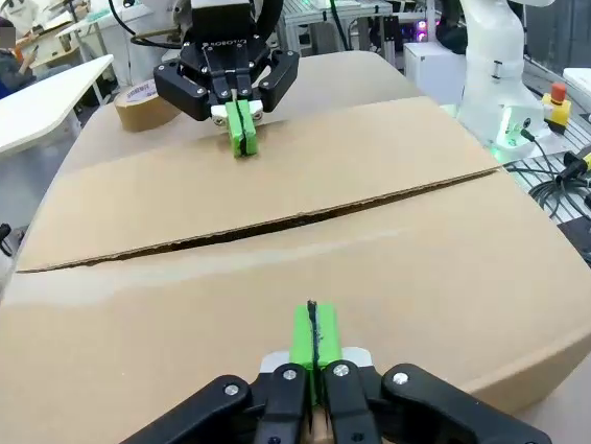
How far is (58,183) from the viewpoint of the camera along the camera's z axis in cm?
28.3

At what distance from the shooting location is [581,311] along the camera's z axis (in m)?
0.136

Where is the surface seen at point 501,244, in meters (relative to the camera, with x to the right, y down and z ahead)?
(0.104, 0.012, 0.171)

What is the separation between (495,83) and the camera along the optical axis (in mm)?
576

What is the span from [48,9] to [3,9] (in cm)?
64.5

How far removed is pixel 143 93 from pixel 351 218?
0.545 m

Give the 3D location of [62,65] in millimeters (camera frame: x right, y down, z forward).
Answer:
(-2243, -1518, 2949)

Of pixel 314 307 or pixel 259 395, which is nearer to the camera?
pixel 259 395

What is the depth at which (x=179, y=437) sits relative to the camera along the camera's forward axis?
8.0 cm

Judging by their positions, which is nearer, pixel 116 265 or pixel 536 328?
pixel 536 328

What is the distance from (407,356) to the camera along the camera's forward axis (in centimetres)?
13.8

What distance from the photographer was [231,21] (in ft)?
0.949

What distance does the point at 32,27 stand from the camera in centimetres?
335.8

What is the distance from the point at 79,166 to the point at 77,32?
114.17 inches

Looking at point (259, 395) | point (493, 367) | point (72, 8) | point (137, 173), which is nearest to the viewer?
point (259, 395)

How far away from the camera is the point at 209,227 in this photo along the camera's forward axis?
0.721 feet

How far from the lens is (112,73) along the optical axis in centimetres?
341.3

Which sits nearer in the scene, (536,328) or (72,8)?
(536,328)

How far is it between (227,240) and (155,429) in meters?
0.147

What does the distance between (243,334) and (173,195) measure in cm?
13.0

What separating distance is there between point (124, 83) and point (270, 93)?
3.675 m

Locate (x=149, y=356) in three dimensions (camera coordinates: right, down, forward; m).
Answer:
(-0.062, 0.058, 0.148)

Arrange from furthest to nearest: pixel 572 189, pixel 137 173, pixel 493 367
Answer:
pixel 572 189, pixel 137 173, pixel 493 367
